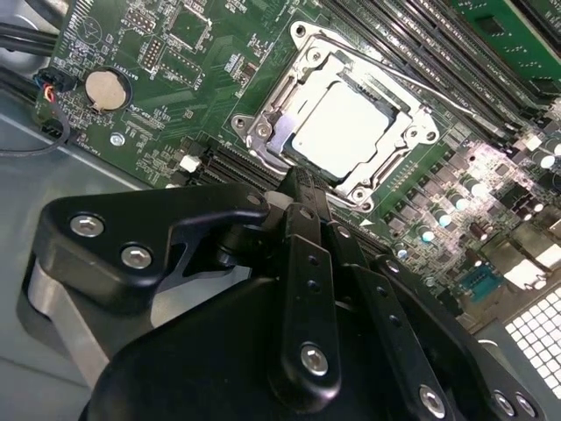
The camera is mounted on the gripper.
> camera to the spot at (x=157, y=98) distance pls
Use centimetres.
Its depth is about 18.5 centimetres.
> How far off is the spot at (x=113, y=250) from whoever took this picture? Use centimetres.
The depth is 6.9 centimetres.
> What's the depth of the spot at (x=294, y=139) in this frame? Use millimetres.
Roughly 189 millimetres from the viewpoint.
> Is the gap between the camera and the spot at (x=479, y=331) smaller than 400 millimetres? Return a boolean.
True
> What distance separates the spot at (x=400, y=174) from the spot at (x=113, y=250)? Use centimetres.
I'd say 17.9 centimetres.
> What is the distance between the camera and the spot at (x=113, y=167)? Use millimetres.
It's about 203 millimetres away.
